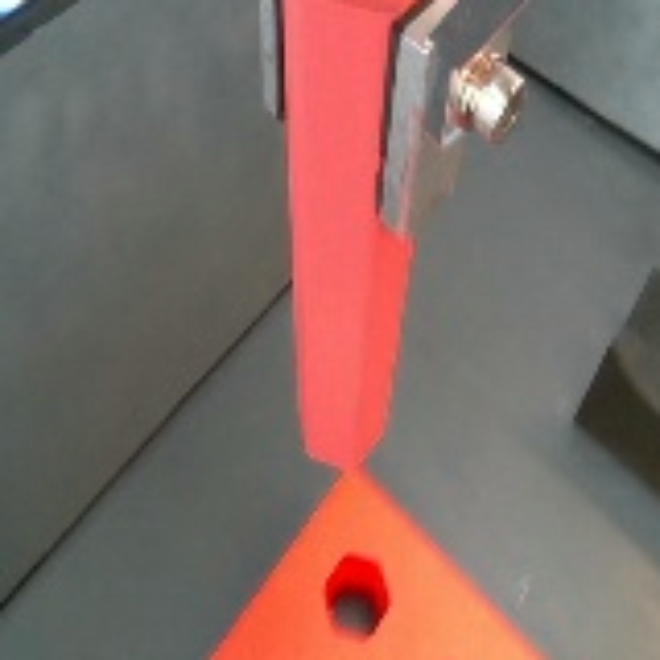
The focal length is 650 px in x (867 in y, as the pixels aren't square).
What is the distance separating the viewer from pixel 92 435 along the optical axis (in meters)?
0.427

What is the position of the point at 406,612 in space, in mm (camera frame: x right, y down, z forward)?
(41, 114, 358)

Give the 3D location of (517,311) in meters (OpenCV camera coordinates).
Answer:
(0.146, -0.012, 0.506)

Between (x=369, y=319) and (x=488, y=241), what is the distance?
0.372m

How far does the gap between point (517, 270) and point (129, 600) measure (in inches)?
13.40

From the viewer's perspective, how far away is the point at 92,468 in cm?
42.8

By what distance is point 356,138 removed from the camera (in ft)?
0.467

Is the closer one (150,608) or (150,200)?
(150,608)

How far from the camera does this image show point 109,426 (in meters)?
0.432

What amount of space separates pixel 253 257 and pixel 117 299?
0.345 ft

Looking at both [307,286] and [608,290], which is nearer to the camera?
[307,286]

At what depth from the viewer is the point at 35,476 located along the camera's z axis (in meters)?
0.406

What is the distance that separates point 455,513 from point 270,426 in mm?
133

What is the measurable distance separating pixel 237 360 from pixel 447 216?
201mm

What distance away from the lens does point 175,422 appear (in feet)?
1.509

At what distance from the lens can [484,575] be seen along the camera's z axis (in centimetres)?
41.8

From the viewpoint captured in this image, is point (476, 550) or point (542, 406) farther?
point (542, 406)

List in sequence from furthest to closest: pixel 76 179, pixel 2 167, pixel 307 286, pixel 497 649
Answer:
1. pixel 76 179
2. pixel 2 167
3. pixel 497 649
4. pixel 307 286

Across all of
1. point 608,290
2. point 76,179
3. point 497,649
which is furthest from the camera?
point 608,290

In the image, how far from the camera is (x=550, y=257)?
0.530 metres

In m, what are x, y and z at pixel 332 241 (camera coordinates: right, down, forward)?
(0.000, -0.018, 0.169)

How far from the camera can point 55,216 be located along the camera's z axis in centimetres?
40.4

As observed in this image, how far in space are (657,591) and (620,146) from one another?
307 millimetres
